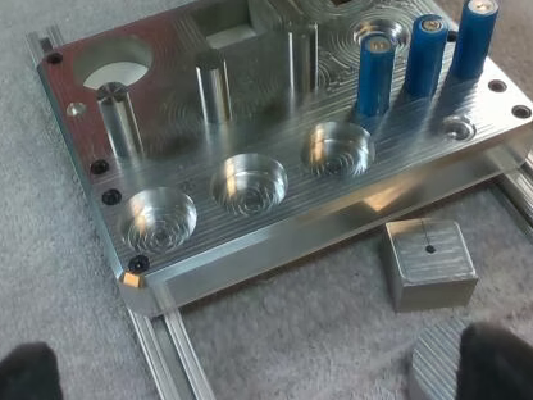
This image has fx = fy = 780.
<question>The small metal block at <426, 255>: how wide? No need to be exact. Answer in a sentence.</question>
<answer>A grasp on the small metal block at <426, 255> requires a jaw opening of about 4 cm.</answer>
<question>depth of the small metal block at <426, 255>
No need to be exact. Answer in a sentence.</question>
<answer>The small metal block at <426, 255> appears at a camera distance of 41 cm.</answer>
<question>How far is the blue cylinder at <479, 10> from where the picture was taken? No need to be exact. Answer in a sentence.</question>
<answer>Seen from the camera, the blue cylinder at <479, 10> lies at a depth of 41 cm.</answer>
